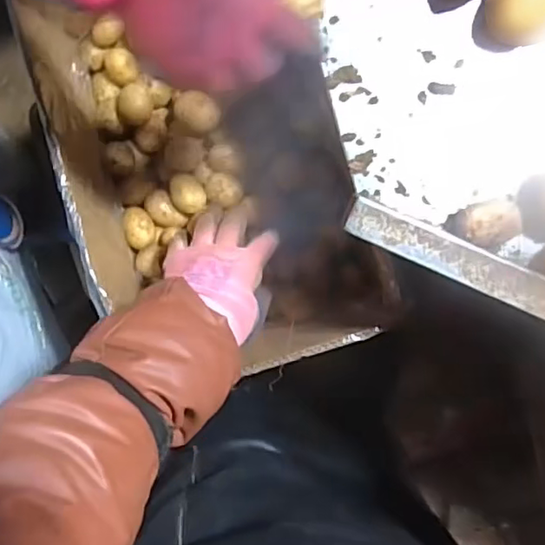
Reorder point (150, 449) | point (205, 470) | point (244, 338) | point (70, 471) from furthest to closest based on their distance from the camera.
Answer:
point (205, 470)
point (244, 338)
point (150, 449)
point (70, 471)

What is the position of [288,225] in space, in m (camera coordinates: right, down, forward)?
(0.017, -0.054, 0.647)

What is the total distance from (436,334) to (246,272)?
2.893ft

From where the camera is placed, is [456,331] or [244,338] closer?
[244,338]

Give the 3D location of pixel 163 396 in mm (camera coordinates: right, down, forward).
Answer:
(-75, 85, 397)

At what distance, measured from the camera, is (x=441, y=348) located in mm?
1303

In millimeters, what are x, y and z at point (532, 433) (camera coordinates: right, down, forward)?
(506, 312, 1211)

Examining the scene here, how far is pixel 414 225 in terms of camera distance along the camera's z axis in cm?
39.1

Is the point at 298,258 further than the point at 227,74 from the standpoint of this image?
Yes

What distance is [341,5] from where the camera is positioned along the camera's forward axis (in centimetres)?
42.6

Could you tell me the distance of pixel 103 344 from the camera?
406 mm

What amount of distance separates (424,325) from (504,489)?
351 mm

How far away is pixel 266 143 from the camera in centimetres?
63.1

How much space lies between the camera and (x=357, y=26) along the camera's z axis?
1.403ft

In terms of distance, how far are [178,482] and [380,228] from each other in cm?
30.9

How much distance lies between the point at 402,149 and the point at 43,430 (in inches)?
12.25

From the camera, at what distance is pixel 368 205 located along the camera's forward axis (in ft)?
1.286

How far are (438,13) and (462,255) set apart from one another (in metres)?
0.180

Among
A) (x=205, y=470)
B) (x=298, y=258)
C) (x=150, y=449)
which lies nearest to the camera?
(x=150, y=449)

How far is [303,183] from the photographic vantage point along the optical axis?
2.112 feet

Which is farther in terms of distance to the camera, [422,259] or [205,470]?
[205,470]

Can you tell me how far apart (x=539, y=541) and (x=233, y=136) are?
1.021 metres

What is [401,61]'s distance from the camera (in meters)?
0.429
